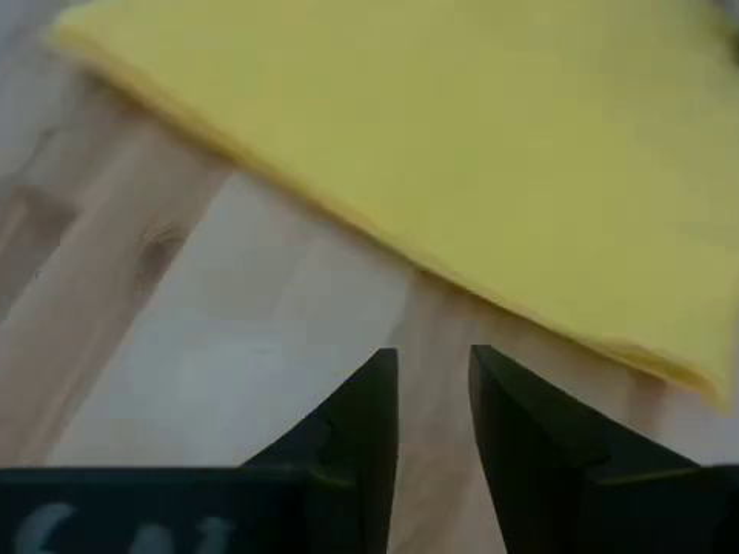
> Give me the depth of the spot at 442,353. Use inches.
7.4 inches
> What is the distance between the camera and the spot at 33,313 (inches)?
7.4 inches
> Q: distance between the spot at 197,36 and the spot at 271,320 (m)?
0.128 meters
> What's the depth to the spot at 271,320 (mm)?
185 millimeters
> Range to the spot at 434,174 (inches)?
8.0 inches
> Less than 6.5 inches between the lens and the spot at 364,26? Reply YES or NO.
NO
